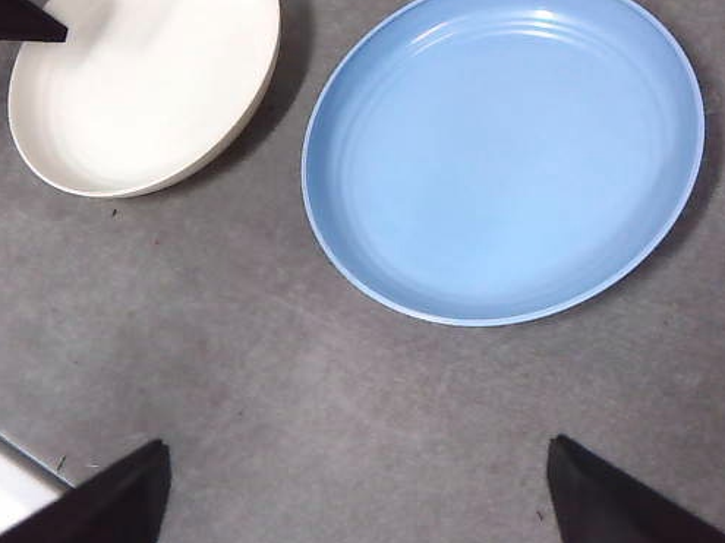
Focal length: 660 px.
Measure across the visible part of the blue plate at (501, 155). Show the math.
True size ≈ 19.7 cm
Edge pixels: (319, 240), (686, 57)
Size in the image = sqrt((686 - 319)^2 + (240 - 57)^2) = 410 px
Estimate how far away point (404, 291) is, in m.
0.337
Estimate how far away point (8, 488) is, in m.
0.386
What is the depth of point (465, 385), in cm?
32.5
